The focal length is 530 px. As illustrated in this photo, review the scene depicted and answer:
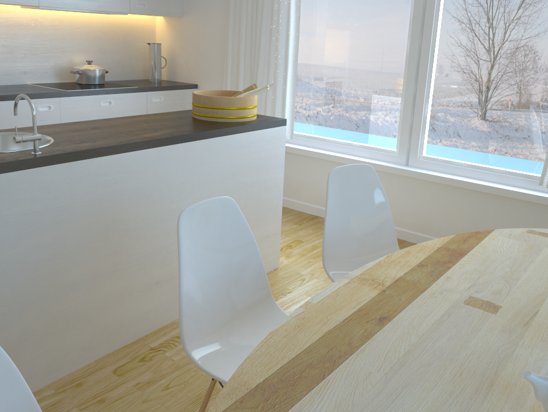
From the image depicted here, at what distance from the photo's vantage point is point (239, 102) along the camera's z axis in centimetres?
291

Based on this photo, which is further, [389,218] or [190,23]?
[190,23]

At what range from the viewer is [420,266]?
67.9 inches

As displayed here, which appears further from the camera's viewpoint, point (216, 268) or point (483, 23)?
point (483, 23)

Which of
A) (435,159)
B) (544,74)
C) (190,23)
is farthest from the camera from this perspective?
(190,23)

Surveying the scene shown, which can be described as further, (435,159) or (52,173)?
(435,159)

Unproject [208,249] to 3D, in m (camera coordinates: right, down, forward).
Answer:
(-0.21, 0.14, 1.74)

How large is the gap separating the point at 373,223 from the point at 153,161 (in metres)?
1.03

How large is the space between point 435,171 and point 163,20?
9.76ft

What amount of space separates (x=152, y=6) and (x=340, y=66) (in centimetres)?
178

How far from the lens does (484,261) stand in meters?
1.79

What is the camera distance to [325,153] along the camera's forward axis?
419cm

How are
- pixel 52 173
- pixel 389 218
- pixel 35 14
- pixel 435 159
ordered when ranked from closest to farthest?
pixel 52 173
pixel 389 218
pixel 435 159
pixel 35 14

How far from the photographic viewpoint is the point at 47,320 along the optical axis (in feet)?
7.09

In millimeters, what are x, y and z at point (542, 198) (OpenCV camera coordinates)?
(1661, -47, 3277)

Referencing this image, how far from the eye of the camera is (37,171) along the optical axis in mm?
1974

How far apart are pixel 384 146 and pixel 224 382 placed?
2821mm

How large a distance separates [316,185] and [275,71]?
3.22ft

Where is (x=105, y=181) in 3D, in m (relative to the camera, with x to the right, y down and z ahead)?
(-0.70, -0.10, 2.22)

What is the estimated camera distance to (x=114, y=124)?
8.77 feet

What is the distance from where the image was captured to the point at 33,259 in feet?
6.72

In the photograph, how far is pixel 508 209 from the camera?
11.4ft

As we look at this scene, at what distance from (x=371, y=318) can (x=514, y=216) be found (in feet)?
8.04
